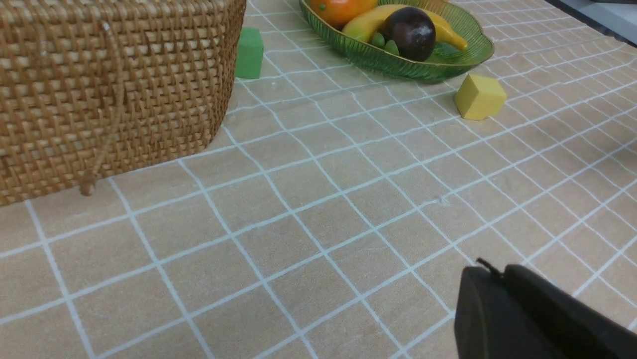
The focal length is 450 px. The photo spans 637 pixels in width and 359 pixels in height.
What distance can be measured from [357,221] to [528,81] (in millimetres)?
436

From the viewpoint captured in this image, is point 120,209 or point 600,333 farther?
point 120,209

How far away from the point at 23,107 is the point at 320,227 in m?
0.192

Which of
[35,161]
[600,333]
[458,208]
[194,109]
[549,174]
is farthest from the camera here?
[549,174]

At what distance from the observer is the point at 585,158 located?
0.507 metres

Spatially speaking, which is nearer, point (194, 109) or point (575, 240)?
point (194, 109)

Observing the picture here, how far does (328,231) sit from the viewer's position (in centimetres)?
32.4

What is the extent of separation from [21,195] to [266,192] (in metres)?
0.154

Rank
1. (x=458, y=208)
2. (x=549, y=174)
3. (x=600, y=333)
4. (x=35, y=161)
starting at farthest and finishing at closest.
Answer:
(x=549, y=174) > (x=458, y=208) > (x=35, y=161) > (x=600, y=333)

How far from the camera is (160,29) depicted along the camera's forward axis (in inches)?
9.83

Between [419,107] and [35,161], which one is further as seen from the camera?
[419,107]

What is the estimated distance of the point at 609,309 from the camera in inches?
13.34

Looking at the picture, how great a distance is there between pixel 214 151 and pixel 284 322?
6.12 inches

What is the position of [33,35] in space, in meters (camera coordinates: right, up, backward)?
(-0.136, 0.070, -0.212)

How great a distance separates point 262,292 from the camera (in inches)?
10.71

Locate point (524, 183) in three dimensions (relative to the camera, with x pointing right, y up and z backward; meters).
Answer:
(0.197, 0.002, -0.439)

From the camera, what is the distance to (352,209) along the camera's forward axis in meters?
0.347

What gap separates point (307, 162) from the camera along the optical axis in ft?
1.232

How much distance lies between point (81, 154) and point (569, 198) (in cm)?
42.1

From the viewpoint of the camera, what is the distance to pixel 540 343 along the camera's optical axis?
0.085 m

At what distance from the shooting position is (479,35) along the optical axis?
1.907 feet

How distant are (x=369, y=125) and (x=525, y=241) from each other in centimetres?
17.5

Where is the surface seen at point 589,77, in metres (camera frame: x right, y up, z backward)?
(0.423, 0.170, -0.715)
